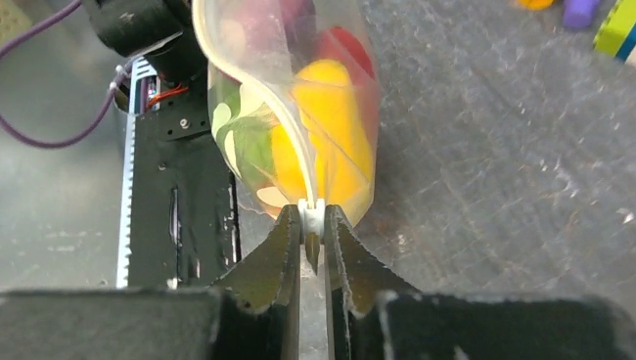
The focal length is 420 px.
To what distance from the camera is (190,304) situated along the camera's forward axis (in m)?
0.034

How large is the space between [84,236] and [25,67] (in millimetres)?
305

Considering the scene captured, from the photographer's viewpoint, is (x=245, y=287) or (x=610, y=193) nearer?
(x=245, y=287)

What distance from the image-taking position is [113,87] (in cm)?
51.9

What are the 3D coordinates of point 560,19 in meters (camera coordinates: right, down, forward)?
(0.248, -0.165, 0.423)

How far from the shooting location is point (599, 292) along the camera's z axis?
12.75 inches

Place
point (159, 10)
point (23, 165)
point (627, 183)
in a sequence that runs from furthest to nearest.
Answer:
point (23, 165) → point (159, 10) → point (627, 183)

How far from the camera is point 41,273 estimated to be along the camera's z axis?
0.446 m

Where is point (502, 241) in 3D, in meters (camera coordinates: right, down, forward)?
(0.154, 0.051, 0.354)

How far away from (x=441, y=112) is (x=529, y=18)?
5.67 inches

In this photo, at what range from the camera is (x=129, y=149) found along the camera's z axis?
0.485 meters

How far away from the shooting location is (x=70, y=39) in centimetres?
59.0

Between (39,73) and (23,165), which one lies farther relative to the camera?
(39,73)

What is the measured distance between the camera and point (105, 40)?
0.385m

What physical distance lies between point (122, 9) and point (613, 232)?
0.459 m

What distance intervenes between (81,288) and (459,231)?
0.371m

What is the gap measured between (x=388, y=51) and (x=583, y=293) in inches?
11.51

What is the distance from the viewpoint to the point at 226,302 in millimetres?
36

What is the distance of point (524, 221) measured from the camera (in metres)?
0.356

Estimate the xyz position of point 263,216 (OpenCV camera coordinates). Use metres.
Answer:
(-0.053, 0.035, 0.415)

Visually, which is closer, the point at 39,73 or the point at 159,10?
the point at 159,10

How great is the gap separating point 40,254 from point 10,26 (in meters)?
0.363

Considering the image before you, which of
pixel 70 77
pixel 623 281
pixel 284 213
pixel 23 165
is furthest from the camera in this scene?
pixel 70 77
